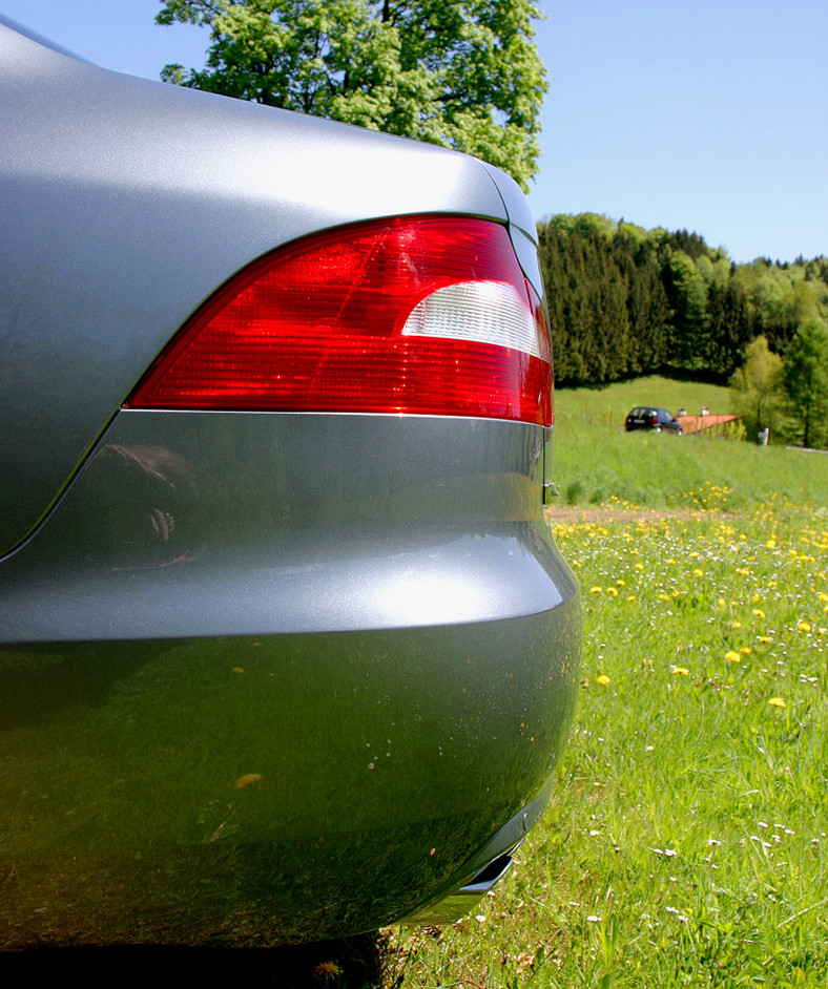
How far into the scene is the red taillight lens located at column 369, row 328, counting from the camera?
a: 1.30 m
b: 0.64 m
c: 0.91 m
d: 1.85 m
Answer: a
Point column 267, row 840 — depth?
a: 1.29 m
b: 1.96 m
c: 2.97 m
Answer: a
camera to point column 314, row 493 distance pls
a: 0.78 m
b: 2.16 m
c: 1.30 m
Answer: c
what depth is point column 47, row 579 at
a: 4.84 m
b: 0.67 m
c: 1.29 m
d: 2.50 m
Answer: c
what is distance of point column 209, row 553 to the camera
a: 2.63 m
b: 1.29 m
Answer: b
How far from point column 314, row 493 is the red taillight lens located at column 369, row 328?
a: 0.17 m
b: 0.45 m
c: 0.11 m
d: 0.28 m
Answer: a
